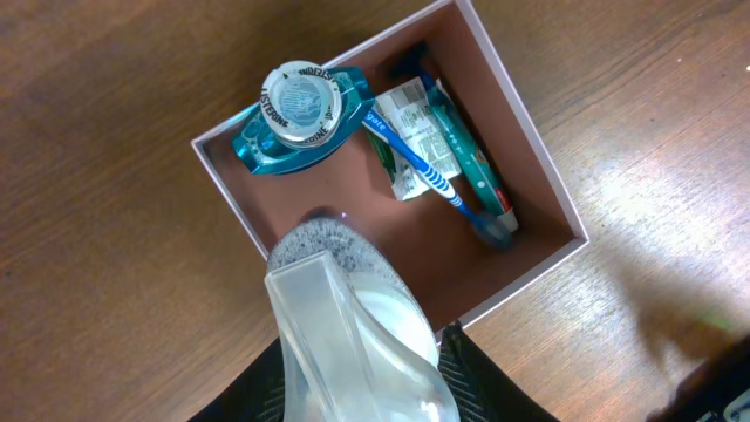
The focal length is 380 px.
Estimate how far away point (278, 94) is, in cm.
14.6
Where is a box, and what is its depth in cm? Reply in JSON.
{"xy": [462, 276], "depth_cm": 33.4}
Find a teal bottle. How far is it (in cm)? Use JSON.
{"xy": [311, 109], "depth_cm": 14.7}
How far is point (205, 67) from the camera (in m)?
0.30
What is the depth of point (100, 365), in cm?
31.2
